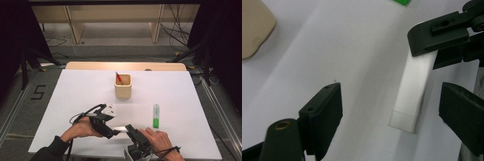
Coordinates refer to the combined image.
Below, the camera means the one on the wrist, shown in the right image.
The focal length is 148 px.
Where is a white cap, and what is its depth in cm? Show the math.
Location: (410, 90)
Edge pixels: (401, 129), (421, 55)
Apparent size = √((421 - 401)² + (129 - 55)²) = 77 px
Actual size ≈ 6.0 cm
Depth = focal length · actual size / apparent size = 148 · 6.0 / 77 = 11.5 cm
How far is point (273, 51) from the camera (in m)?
0.204
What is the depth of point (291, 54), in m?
0.204
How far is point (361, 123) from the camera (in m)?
0.177
